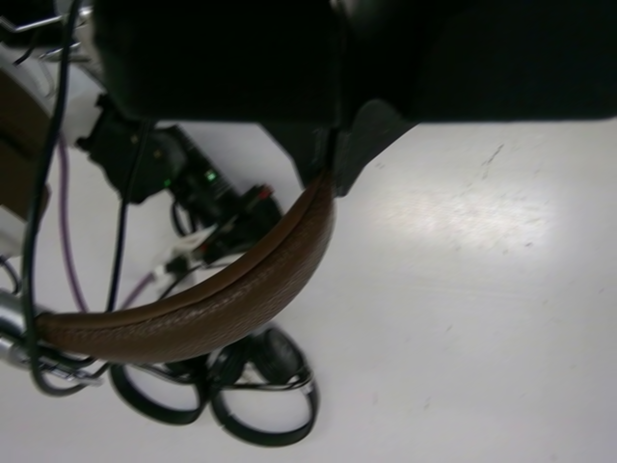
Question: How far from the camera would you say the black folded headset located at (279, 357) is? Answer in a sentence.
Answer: I'd say 0.445 metres.

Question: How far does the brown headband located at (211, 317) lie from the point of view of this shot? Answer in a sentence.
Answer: Its depth is about 0.098 metres.

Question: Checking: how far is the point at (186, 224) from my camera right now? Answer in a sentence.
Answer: The camera is 0.511 metres from the point at (186, 224).

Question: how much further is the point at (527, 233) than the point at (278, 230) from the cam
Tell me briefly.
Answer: Just about 0.315 metres.

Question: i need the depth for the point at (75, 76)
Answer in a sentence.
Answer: It's 0.326 metres away.

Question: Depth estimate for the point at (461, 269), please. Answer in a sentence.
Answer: It's 0.441 metres away.

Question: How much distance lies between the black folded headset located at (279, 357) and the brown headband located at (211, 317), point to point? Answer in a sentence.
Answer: I'd say 0.371 metres.

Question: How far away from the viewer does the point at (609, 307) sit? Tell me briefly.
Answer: 0.410 metres.

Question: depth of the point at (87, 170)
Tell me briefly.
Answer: Looks like 0.539 metres.

